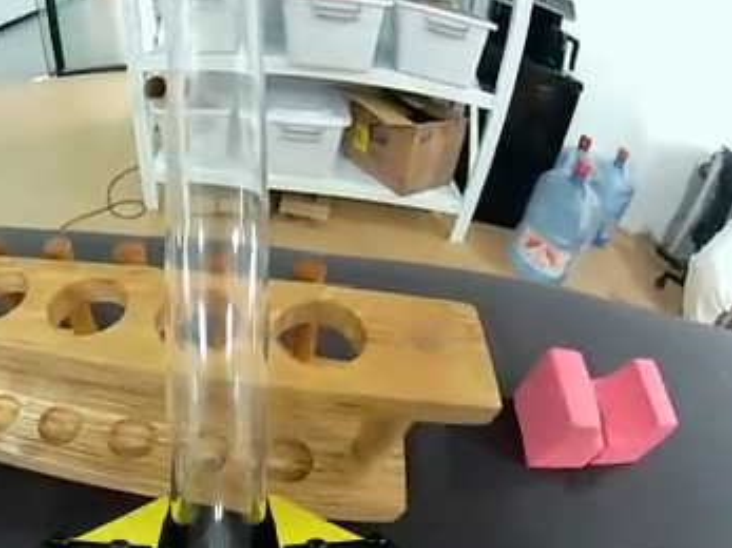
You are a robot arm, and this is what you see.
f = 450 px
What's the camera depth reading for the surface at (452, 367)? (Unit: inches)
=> Roughly 4.2 inches.
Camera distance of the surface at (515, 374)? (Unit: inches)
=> Roughly 9.0 inches from the viewpoint.
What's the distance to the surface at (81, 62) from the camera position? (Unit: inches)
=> I'd estimate 103.2 inches.
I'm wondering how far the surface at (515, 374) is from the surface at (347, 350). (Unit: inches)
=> About 3.7 inches apart.
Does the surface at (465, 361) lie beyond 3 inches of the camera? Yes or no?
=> Yes.
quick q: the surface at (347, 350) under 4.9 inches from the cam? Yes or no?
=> No.
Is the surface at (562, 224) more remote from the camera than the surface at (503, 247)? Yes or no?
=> No.
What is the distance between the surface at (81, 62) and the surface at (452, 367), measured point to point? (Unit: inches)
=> approx 144.2 inches
